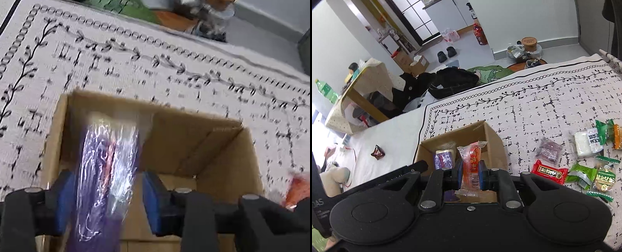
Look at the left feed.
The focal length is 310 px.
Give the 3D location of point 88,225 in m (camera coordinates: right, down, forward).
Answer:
(-0.043, 0.068, 0.201)

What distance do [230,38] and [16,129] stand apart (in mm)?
1135

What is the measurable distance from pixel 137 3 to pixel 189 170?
0.996 meters

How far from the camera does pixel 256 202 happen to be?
9.7cm

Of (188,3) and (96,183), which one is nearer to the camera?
(96,183)

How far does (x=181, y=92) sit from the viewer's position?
370mm

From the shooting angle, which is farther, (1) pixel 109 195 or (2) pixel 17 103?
(2) pixel 17 103

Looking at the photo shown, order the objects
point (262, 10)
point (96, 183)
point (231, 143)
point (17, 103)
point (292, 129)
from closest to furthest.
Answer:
point (96, 183) → point (231, 143) → point (17, 103) → point (292, 129) → point (262, 10)

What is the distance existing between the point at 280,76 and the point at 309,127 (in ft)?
0.293

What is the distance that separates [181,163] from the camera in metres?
0.281

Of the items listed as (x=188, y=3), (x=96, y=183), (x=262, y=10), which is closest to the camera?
(x=96, y=183)

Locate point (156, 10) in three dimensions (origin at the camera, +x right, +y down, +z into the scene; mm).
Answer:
(14, -449, 1159)

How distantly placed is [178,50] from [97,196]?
252 millimetres

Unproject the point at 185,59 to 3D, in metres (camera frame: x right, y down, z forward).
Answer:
(0.041, -0.086, 0.399)

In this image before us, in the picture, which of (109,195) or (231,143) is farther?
(231,143)

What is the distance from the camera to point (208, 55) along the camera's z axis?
0.415 meters

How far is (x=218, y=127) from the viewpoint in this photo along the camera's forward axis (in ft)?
0.805

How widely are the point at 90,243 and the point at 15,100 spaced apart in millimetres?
166

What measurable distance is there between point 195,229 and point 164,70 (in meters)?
0.312

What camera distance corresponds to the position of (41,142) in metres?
0.269

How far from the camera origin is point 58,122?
18.9cm

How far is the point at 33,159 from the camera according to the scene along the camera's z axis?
0.258 meters

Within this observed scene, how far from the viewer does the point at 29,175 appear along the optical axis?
249mm
